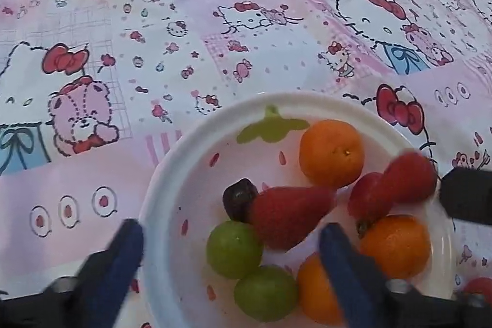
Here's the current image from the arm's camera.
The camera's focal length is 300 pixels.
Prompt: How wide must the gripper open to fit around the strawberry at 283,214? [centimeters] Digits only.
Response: 3.3

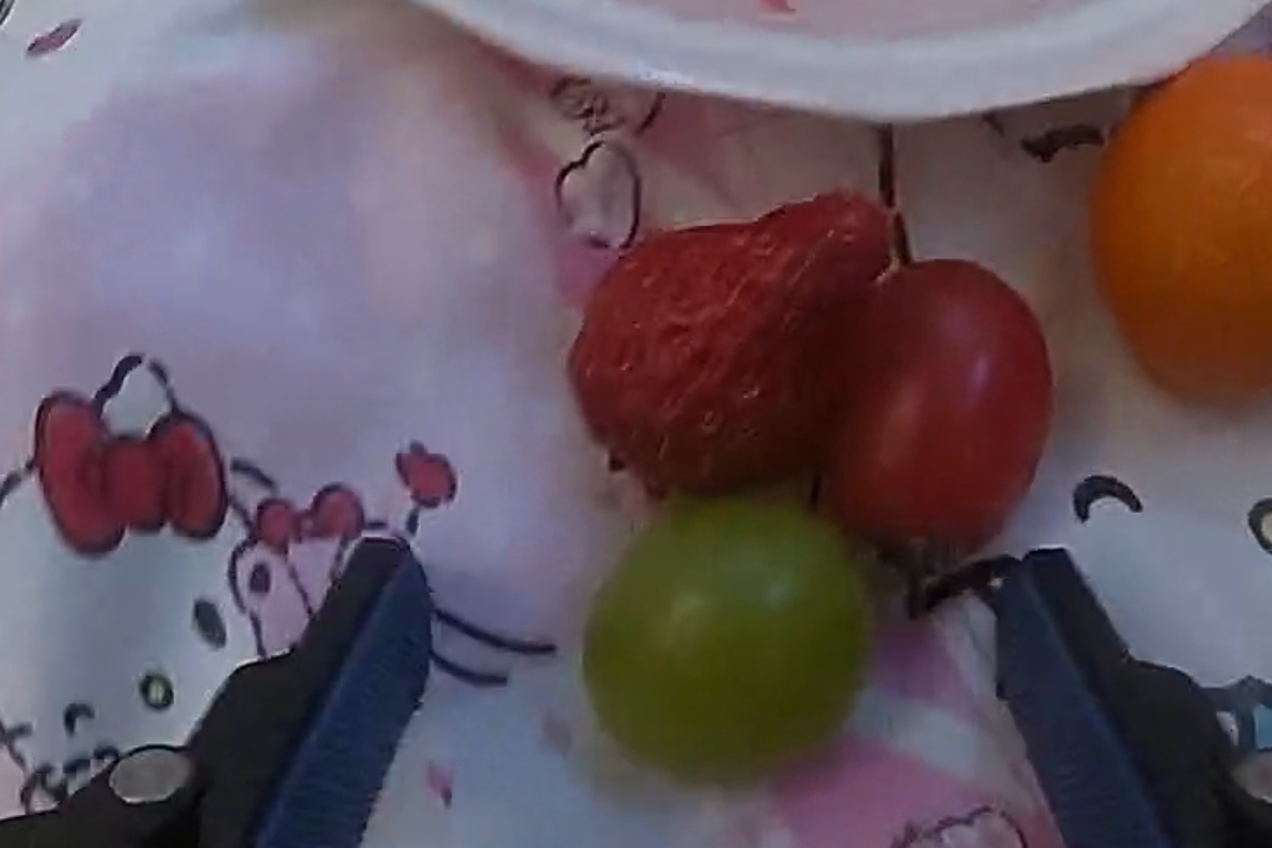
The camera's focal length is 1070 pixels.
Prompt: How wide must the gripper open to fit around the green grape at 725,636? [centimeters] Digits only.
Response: 3.0

